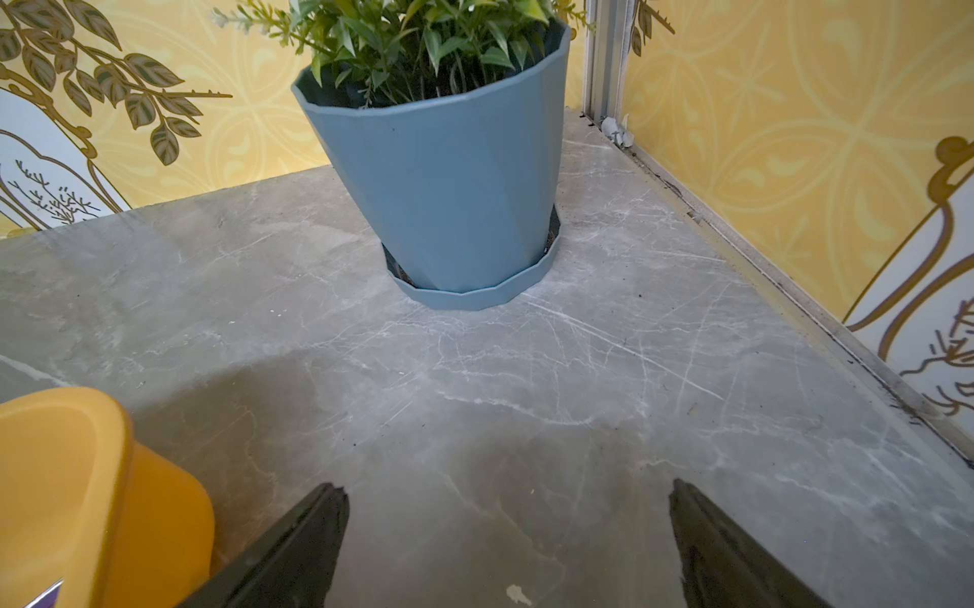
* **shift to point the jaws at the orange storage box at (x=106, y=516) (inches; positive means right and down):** [-4.5, 0.3]
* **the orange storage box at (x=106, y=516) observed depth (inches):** 3.9
